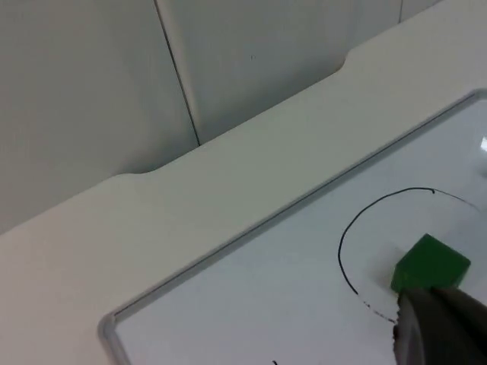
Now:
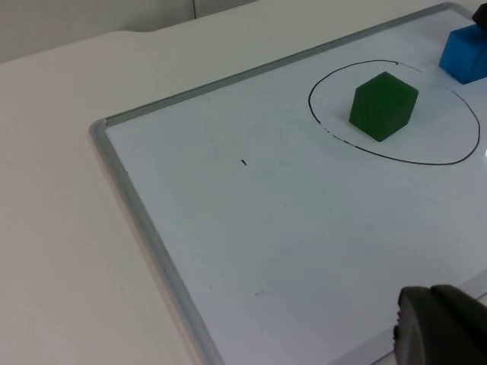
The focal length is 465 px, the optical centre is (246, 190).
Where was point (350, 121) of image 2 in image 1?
[392, 288]
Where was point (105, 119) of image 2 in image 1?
[113, 316]
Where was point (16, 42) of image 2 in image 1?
[10, 213]
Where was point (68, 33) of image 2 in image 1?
[65, 191]
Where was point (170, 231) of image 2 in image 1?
out of view
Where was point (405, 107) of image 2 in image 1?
[458, 282]
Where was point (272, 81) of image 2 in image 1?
[294, 232]
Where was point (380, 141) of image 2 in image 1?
hidden
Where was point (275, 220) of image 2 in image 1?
out of view
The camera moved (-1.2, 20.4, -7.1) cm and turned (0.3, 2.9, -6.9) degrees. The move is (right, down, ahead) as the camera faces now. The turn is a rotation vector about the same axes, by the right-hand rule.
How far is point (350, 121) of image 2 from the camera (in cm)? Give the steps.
Same point in image 1: (392, 288)
Lens distortion: small
Corrected for the turn = (392, 288) rotated by (-0.3, -2.9, 6.9) degrees = (354, 304)
Shift in y = 304 - 121 = 183 px
Pixels from centre = 304 - 190 = 114 px
Depth = (focal length · move down - pixels from centre · move ahead) / shift = (465 · 20.4 - 114 · (-7.1)) / 183 = (9486 - (-809.4)) / 183 = 10295.4 / 183 = 56.3 cm
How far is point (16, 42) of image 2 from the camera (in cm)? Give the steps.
Same point in image 1: (10, 213)
Lens distortion: small
Corrected for the turn = (10, 213) rotated by (-0.3, -2.9, 6.9) degrees = (-22, 185)
Shift in y = 185 - 42 = 143 px
Pixels from centre = 185 - 190 = -5 px
Depth = (focal length · move down - pixels from centre · move ahead) / shift = (465 · 20.4 - (-5) · (-7.1)) / 143 = (9486 - 35.5) / 143 = 9450.5 / 143 = 66.1 cm
